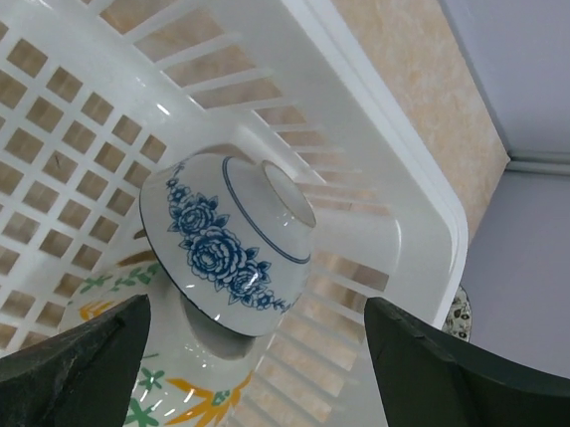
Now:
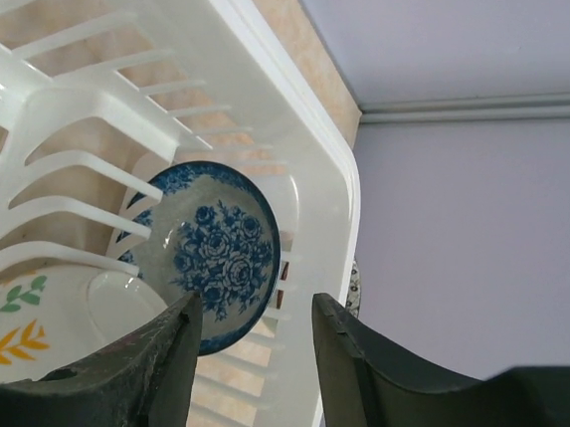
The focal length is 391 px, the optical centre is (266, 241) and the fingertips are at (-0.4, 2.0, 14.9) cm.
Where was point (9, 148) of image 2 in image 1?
[164, 159]
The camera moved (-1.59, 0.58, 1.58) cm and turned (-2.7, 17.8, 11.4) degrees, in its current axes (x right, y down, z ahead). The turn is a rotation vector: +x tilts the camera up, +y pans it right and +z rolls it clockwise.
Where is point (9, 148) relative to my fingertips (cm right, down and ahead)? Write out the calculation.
In image 1: (164, 159)
Lens distortion: small, but the parallax is too slight for a reliable depth
Estimated depth ≈ 19.5 cm
Right of the camera ≈ -13.0 cm
Down from the camera ≈ -4.7 cm
From the fingertips = (right, down, depth) − fingertips = (-13.0, -4.7, 19.5) − (-0.4, 2.0, 14.9) = (-12.6, -6.7, 4.6) cm
Would closing now pinch that exact spot? no
